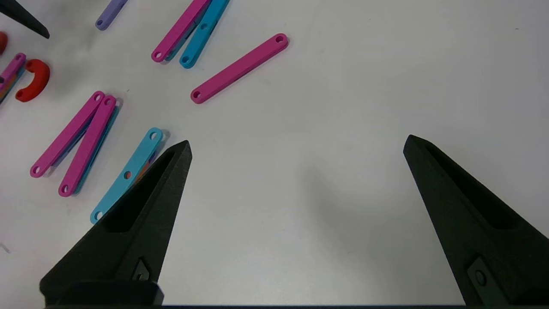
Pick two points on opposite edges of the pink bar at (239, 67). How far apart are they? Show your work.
Physical span ~ 12.7 cm
Edges: (192, 100), (286, 37)
Span in the image = sqrt((286 - 192)**2 + (100 - 37)**2) = 113 px
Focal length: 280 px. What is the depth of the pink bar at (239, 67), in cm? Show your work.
Distance from the camera = focal length * physical span / span in the image = 280 * 12.7 / 113 = 31.5 cm
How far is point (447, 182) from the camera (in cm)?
9.0
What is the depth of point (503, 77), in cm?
25.0
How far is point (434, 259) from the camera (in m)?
0.22
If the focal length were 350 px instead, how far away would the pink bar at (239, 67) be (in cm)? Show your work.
Distance from the camera = focal length * physical span / span in the image = 350 * 12.7 / 113 = 39.3 cm
